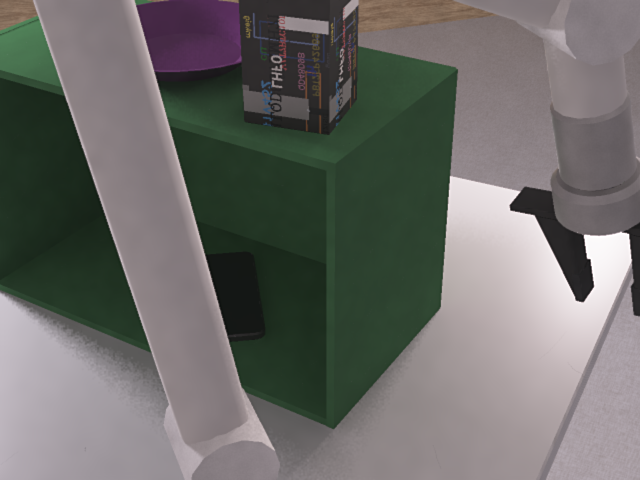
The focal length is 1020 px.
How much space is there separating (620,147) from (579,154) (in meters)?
0.026

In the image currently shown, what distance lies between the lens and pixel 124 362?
3.058 feet

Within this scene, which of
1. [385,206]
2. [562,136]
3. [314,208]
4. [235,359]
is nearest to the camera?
[562,136]

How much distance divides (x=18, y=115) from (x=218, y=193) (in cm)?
22.3

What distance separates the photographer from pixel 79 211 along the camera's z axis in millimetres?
1109

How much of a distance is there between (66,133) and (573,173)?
588mm

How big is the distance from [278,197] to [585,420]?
120.3cm

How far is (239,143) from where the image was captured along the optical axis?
0.764 meters

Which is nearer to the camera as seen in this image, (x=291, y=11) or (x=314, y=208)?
(x=291, y=11)

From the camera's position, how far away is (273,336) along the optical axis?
952 millimetres

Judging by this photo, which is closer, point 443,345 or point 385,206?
point 385,206

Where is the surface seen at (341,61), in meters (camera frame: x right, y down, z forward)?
(0.016, -0.133, 0.758)

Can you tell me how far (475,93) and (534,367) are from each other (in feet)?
8.426

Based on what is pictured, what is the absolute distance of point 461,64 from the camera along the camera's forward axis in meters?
3.615

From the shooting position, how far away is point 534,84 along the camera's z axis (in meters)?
3.461

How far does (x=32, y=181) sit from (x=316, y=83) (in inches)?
16.32

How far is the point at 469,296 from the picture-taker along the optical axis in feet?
3.345

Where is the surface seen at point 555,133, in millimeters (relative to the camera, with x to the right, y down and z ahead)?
(152, -69, 657)

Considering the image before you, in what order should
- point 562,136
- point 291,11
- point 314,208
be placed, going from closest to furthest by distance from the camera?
point 562,136, point 291,11, point 314,208

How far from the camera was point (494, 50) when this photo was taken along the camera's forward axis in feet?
12.233

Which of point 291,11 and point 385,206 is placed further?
point 385,206

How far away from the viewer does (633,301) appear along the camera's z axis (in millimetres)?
721

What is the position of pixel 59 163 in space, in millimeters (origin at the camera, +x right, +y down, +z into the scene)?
(-272, -80, 1061)
